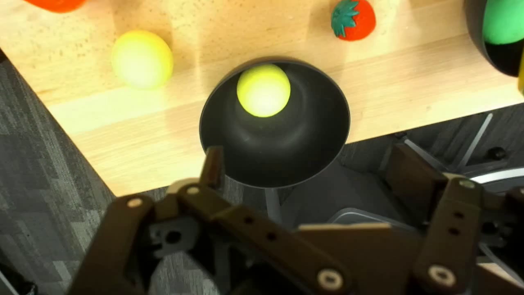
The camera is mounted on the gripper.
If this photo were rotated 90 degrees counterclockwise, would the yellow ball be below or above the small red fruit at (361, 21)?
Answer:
below
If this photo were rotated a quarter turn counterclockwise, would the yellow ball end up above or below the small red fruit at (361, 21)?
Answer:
below
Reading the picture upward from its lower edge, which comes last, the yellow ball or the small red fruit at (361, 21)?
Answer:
the small red fruit
